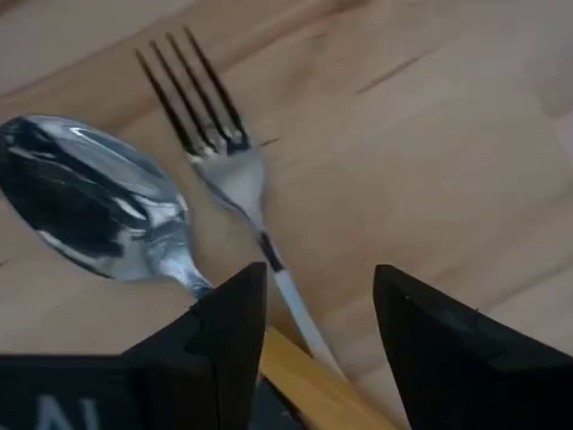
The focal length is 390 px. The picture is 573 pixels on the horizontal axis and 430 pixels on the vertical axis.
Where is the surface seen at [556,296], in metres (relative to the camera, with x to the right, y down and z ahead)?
(0.093, 0.028, 0.130)

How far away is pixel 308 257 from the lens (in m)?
0.128

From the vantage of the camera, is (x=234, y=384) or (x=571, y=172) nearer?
(x=234, y=384)

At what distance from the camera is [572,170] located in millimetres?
128

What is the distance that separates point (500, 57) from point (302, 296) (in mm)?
102

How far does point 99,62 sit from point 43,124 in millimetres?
28

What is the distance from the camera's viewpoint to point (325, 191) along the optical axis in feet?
0.418

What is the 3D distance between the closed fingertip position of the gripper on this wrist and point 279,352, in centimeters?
3.1

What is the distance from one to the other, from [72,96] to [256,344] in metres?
0.101

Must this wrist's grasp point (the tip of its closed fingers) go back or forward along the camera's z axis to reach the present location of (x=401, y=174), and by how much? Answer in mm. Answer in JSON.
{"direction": "forward", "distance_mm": 19}

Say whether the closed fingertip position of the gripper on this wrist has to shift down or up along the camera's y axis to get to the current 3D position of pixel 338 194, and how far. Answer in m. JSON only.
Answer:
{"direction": "up", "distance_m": 0.027}

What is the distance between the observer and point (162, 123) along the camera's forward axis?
0.416ft

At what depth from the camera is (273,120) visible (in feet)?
0.414

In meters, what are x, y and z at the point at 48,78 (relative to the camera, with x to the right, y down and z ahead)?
(-0.078, -0.045, 0.127)

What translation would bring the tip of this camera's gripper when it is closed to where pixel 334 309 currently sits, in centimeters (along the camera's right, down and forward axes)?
(0.5, 1.1, 1.9)

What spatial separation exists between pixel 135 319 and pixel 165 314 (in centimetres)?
1.0

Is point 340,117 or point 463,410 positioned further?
point 340,117

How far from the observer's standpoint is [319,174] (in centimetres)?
12.7

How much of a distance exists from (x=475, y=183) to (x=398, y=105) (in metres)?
0.037

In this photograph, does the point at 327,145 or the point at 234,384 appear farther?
the point at 327,145

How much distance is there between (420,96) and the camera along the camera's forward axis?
0.127m

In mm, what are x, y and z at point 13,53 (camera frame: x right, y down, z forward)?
(-89, -53, 127)

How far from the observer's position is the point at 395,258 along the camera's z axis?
0.130m

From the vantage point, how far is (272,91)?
12.6 centimetres

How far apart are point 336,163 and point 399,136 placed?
23 millimetres
